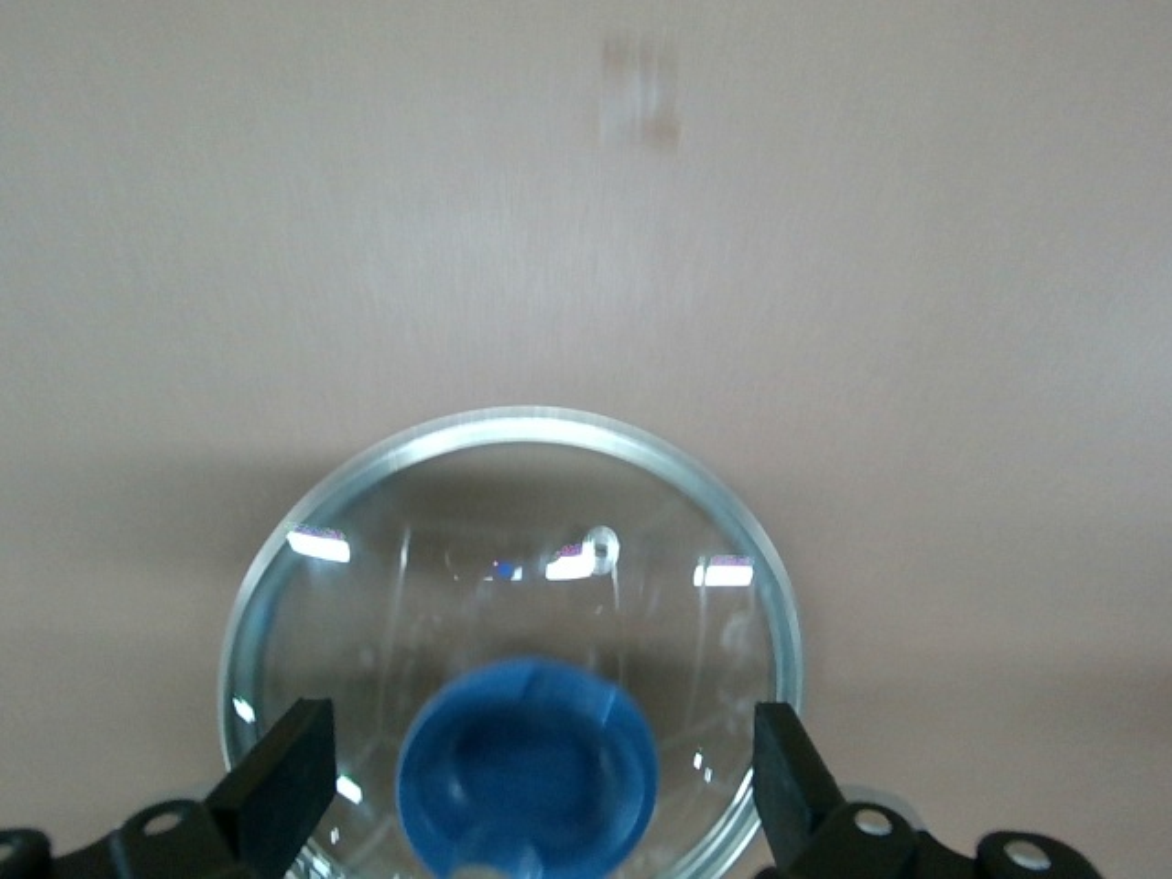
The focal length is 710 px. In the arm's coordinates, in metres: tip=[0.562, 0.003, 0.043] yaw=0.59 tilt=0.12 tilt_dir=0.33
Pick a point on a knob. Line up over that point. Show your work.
Knob: at (528, 766)
Going straight down, the gripper lands at: (544, 688)
Offset right in the picture: about -0.004 m
Offset up in the picture: about -0.019 m
Picture right, in the arm's axes = (cos(yaw), sin(yaw)) = (cos(0.59), sin(0.59)) = (0.831, 0.556)
Picture up, in the arm's axes = (-sin(yaw), cos(yaw)) = (-0.556, 0.831)
Move = offset right * picture right + offset up * picture up = -0.004 * (0.831, 0.556) + (-0.019) * (-0.556, 0.831) = (0.007, -0.018) m
Goal = tip + move = (0.562, 0.003) + (0.007, -0.018) = (0.569, -0.015) m
Length of the move = sqrt(0.007^2 + (-0.018)^2) = 0.019 m
Lined up before moving (within 0.02 m)? 0.019 < 0.02, so yes
